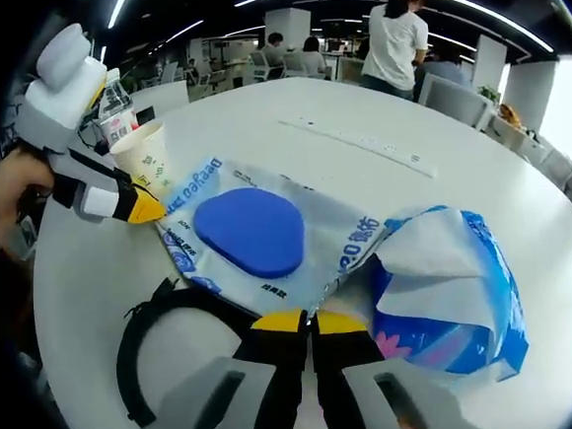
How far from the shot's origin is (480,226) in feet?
0.334

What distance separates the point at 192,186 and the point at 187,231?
62mm

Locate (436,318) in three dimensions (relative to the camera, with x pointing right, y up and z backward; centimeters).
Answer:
(7.2, -5.1, -7.2)

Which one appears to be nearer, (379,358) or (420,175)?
(379,358)

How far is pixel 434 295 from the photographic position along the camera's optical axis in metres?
0.082

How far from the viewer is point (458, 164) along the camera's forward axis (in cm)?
28.7

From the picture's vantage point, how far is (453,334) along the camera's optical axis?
0.197 feet

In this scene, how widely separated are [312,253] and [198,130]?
379 mm

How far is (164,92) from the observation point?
4.560 ft

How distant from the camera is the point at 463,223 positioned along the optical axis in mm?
103

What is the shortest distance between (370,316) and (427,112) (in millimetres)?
746

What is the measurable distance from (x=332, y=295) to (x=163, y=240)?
0.159 metres

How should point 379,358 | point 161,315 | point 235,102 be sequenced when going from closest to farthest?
point 379,358, point 161,315, point 235,102

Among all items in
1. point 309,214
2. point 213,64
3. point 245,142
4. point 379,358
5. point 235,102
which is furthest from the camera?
point 213,64

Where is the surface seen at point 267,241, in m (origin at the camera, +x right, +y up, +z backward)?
(-0.014, -0.020, -0.158)

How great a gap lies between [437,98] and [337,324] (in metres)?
1.249

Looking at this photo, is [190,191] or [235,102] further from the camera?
[235,102]

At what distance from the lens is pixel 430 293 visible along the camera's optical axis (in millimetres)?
84

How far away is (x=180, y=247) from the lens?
0.166m

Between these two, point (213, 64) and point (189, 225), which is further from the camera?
point (213, 64)

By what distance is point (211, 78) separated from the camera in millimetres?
3396

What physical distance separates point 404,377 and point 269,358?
0.049m

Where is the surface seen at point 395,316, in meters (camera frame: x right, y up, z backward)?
(0.060, -0.056, -0.094)
